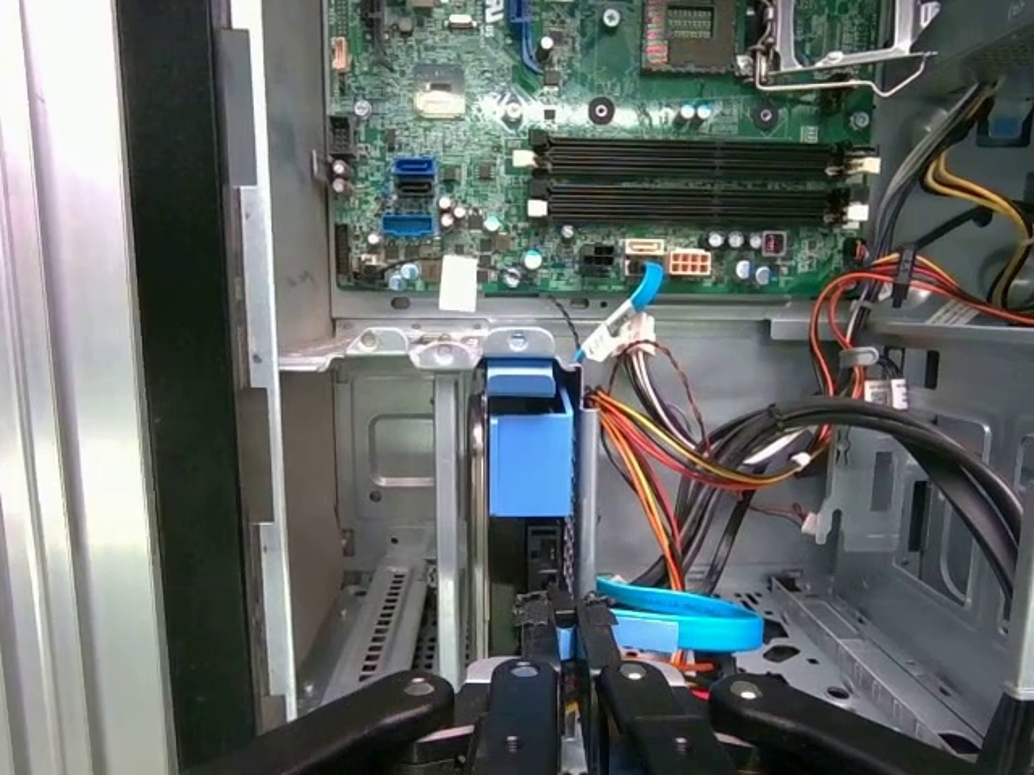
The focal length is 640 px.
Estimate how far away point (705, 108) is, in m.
0.279
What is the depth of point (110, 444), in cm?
31.1
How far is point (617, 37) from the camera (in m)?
0.279
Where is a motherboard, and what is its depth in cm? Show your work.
Pixel: (561, 144)
Edge pixels: (328, 146), (871, 149)
Size in pixels = sqrt((871 - 328)^2 + (149 - 146)^2) = 543 px
Real size ≈ 23.9 cm
Distance from the camera = focal length * real size / size in pixels = 640 * 23.9 / 543 = 28.2 cm
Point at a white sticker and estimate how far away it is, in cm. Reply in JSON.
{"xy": [458, 286], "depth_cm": 24.0}
